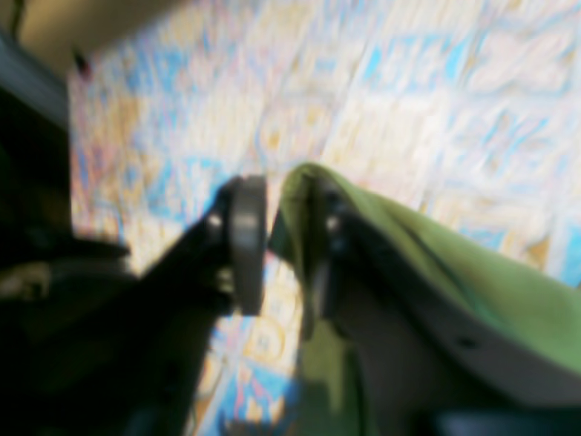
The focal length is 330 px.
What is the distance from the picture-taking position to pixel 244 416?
22.6 centimetres

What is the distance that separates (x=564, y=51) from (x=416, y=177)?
0.497 feet

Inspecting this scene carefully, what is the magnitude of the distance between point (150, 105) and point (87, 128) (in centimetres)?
10.0

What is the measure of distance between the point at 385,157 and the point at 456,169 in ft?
0.176

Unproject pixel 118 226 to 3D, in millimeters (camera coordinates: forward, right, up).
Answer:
(339, -179, -8)

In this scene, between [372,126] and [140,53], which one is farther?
[140,53]

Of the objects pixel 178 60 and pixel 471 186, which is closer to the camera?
pixel 471 186

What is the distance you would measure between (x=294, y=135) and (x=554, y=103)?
201 mm

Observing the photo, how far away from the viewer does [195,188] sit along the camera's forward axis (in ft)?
1.071

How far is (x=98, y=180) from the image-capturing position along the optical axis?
38.0 cm

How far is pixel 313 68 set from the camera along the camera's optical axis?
34.5cm

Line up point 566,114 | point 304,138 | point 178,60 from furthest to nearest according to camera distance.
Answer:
point 178,60, point 304,138, point 566,114

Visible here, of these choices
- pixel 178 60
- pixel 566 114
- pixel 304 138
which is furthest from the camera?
pixel 178 60

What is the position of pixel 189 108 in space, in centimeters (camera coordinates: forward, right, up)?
(38.3, -11.8, 12.7)

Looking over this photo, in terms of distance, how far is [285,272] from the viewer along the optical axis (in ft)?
0.852

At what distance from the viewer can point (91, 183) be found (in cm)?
38.2

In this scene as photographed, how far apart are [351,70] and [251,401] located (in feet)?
0.990

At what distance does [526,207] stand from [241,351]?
22.1cm

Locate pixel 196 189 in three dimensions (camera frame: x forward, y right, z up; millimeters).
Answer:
(326, -93, 28)

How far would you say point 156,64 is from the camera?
443 mm

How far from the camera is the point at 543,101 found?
249 millimetres

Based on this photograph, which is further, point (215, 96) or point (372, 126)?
point (215, 96)

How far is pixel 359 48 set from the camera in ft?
1.100
